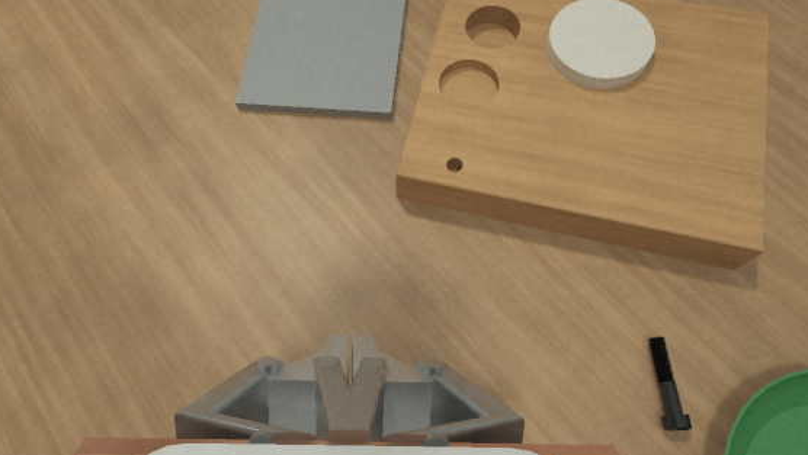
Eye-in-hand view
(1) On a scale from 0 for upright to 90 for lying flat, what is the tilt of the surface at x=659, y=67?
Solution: Approximately 90 degrees
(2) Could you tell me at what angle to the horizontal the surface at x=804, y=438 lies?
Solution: Approximately 0 degrees
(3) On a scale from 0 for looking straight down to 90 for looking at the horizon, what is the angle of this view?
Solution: Approximately 23 degrees
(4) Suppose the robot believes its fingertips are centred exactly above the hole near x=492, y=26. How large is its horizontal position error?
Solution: Approximately 16.9 cm
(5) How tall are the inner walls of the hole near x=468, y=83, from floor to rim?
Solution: Approximately 0.6 cm
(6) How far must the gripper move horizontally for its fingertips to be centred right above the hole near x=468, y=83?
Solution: Approximately 13.6 cm
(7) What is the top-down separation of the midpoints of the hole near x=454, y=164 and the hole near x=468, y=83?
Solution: Approximately 4.1 cm
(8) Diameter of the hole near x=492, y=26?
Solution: Approximately 2.5 cm
